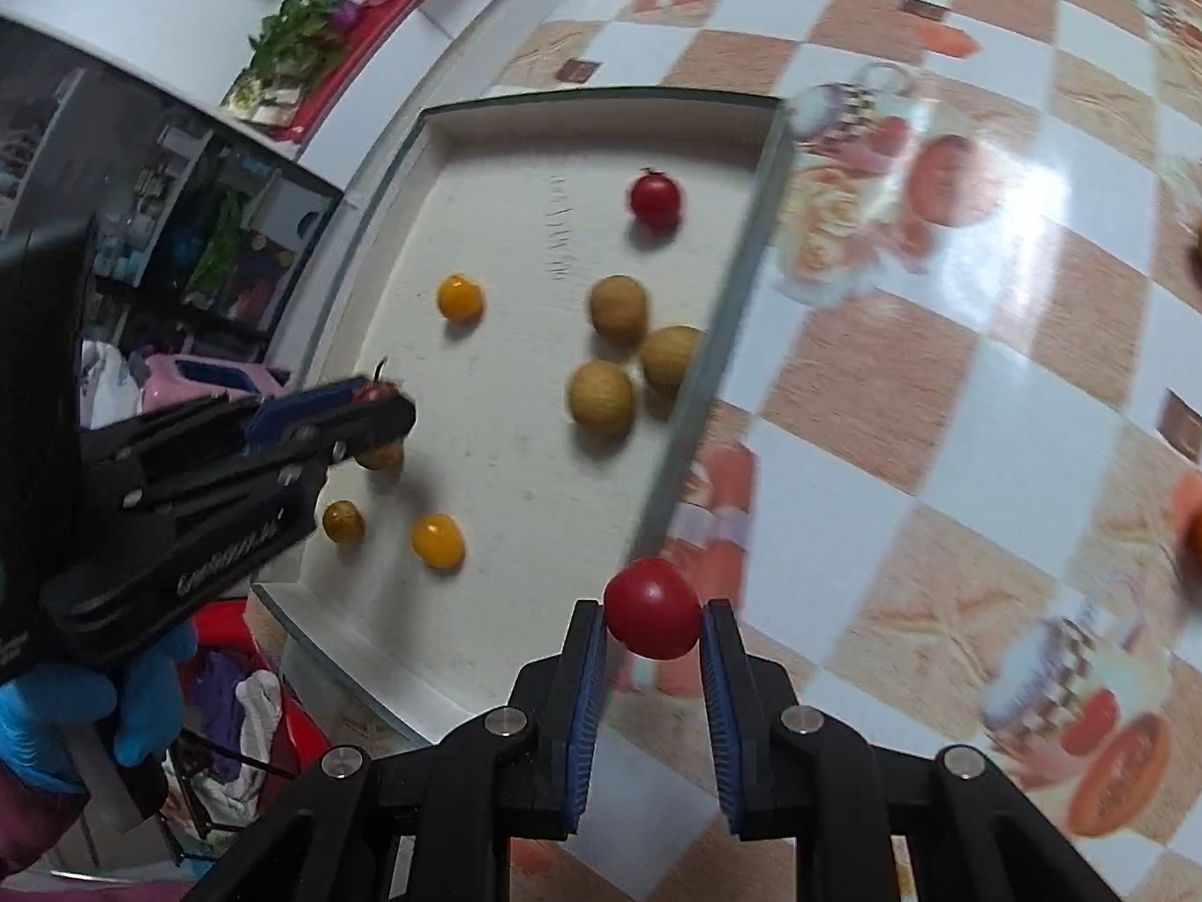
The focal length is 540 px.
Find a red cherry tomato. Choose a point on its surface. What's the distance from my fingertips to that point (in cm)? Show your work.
Where the fingertips would meet: at (654, 631), depth ≈ 12.9 cm
Red cherry tomato: at (652, 608), depth ≈ 11.7 cm
Ahead = object depth - fingertip depth = 11.7 - 12.9 = -1.2 cm
Right of the fingertips ≈ -0.1 cm
Down from the fingertips ≈ -0.9 cm
Straight-line distance = sqrt(ahead^2 + right^2 + down^2) = sqrt((-1.2)^2 + (-0.1)^2 + (-0.9)^2) = 1.5 cm
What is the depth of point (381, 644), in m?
0.244
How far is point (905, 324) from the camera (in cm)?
17.7
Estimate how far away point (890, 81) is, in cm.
18.6
